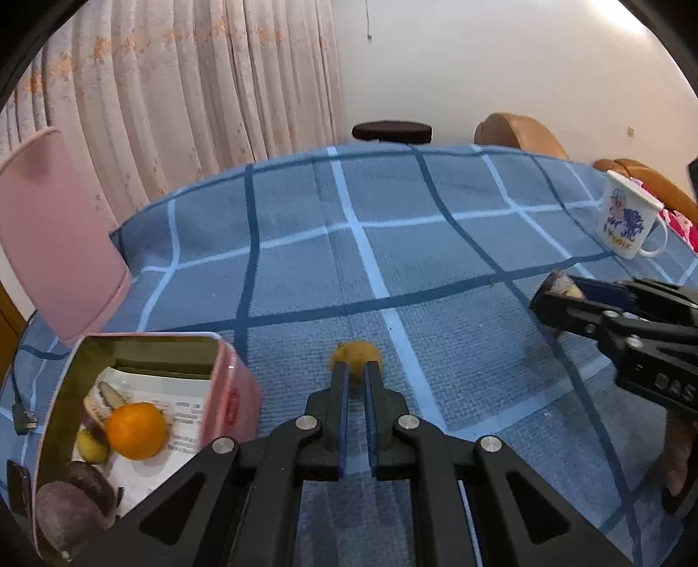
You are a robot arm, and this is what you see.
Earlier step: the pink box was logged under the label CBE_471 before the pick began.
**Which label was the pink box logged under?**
The pink box was logged under the label CBE_471.

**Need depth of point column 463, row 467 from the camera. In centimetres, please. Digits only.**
6.0

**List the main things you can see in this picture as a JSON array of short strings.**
["blue checked cloth", "open pink box", "round orange item", "dark purplish-brown round items", "small yellowish-brown round item", "white printed mug", "pink cylindrical object", "patterned curtain", "dark round seat", "brown chair backs", "black gripper jaws"]

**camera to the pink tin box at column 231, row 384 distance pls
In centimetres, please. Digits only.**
11.1

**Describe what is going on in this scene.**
A black gripper reaches over a surface covered with a blue checked cloth, with its jaws on either side of a small yellowish-brown round item. An open pink box holding several fruit-like items sits on the left, and another black gripper holding something comes in from the right. A curtain, a pale wall and some seats are in the background.

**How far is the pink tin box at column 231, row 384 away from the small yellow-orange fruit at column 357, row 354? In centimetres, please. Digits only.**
6.5

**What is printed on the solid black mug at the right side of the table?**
The mug on the right isn't black; it is white with a colourful printed design.

